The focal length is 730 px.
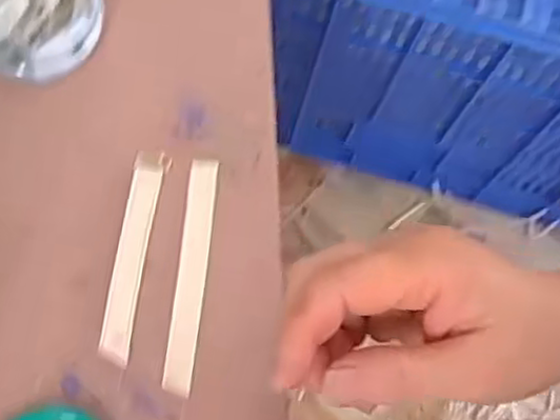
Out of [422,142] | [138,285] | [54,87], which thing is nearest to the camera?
[138,285]

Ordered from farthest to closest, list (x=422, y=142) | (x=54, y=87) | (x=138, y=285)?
1. (x=422, y=142)
2. (x=54, y=87)
3. (x=138, y=285)

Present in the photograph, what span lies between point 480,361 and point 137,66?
0.717 ft

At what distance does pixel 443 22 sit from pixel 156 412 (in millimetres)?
638

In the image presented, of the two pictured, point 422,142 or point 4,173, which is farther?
point 422,142

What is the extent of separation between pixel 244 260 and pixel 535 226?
2.917 feet

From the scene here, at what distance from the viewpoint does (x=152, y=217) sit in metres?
0.342

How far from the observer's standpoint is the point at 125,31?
1.252 feet

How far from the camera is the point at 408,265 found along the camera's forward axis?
267 millimetres

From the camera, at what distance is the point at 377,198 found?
45.10 inches

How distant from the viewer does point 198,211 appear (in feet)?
1.150

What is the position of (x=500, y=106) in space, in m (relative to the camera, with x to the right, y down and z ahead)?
(0.266, -0.123, 0.954)

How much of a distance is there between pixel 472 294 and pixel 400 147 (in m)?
0.830

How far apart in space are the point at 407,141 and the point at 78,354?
81.3cm

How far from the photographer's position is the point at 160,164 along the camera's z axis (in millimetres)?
350

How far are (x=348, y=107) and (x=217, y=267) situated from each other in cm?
71.5

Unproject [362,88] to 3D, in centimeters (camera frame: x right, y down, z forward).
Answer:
(10.4, -15.5, 99.0)

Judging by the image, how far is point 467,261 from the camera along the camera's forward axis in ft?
0.897

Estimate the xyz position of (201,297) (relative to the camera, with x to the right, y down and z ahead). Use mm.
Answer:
(-37, 41, 338)

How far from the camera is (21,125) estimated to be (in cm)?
36.1

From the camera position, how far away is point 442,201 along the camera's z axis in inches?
45.57

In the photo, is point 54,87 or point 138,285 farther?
point 54,87
